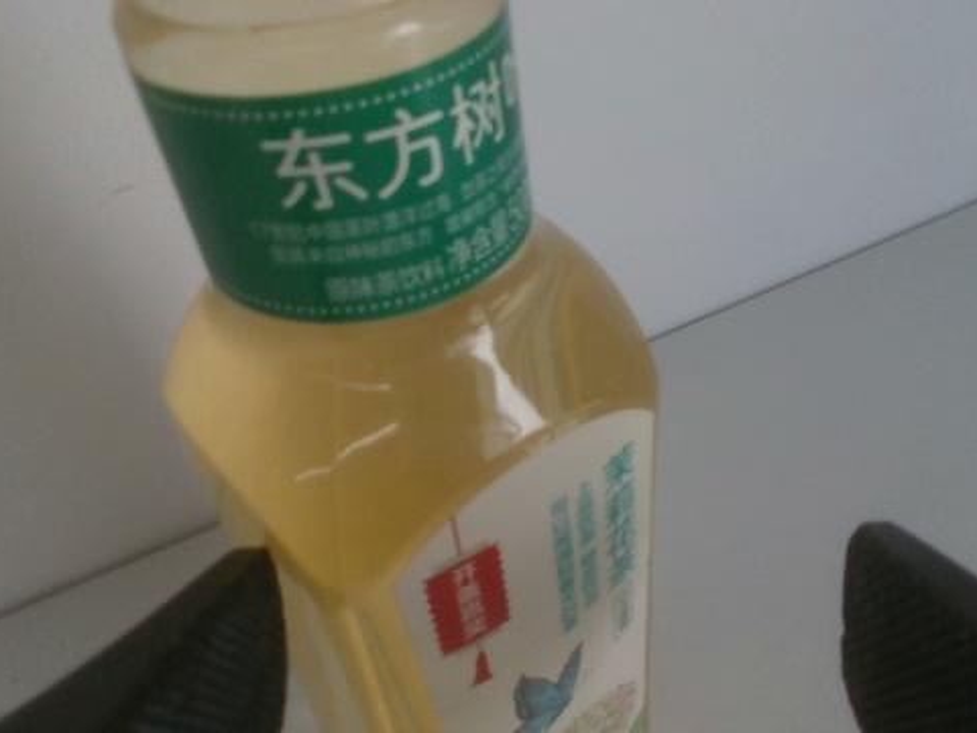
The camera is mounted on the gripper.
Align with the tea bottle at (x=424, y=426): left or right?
left
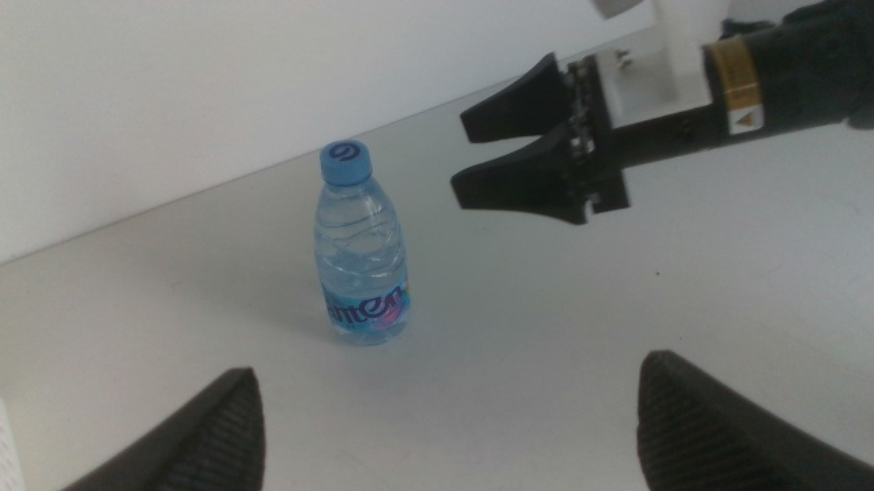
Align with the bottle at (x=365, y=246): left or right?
left
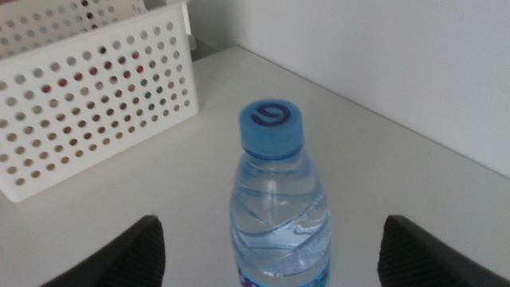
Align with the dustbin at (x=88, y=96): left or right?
left
